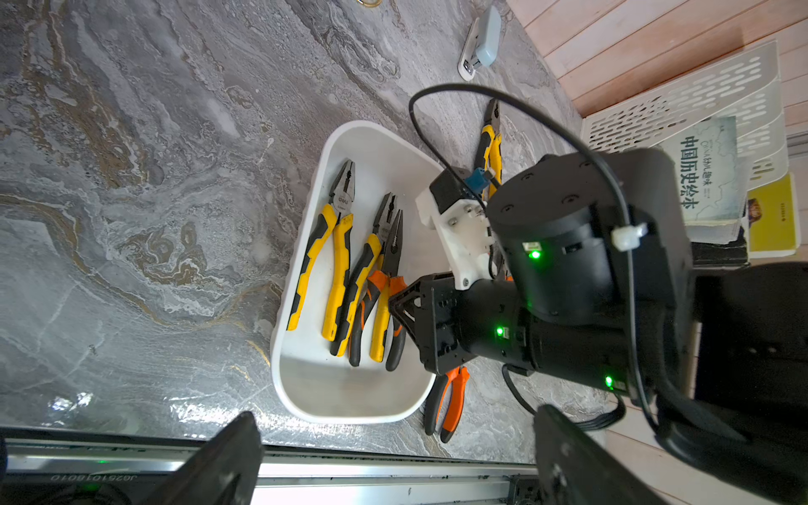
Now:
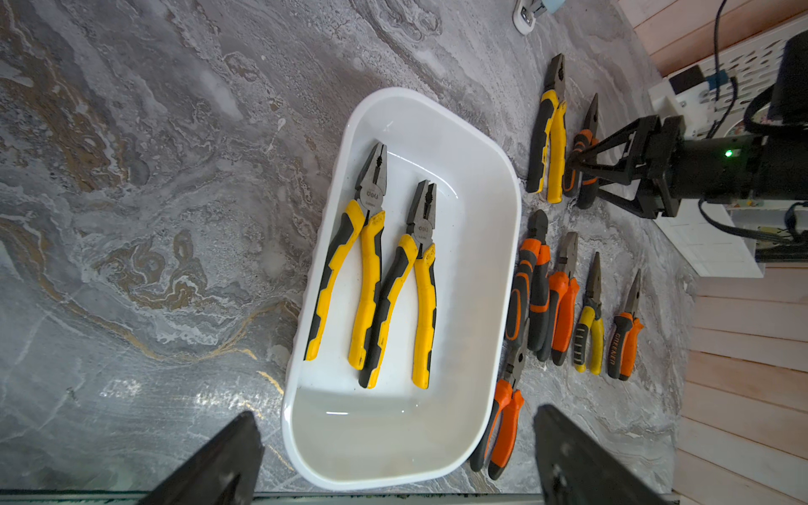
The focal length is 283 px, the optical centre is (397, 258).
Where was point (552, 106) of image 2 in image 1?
[490, 137]
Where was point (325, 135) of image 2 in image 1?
[305, 152]
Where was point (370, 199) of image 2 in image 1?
[341, 204]
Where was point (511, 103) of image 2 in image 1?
[456, 134]
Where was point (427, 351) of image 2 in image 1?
[383, 330]
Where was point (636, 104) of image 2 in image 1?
[561, 139]
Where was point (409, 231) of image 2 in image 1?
[375, 231]
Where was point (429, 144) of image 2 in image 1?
[388, 163]
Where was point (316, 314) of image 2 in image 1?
[297, 293]
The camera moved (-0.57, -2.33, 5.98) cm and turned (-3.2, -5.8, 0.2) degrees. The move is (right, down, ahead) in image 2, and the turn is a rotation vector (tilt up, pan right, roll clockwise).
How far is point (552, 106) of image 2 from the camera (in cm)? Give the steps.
Same point in image 1: (490, 137)
Lens distortion: small, but non-square pixels can throw off triangulation
Depth ≈ 34.4 cm
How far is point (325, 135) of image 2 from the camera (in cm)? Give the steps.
Same point in image 1: (305, 152)
Lens distortion: small
With the camera's turn undone = (305, 152) rotated by (3.2, 5.8, -0.2) degrees = (334, 137)
Parallax in x = 334 - 325 = 9 px, too small to triangulate
Depth ≈ 22.9 cm
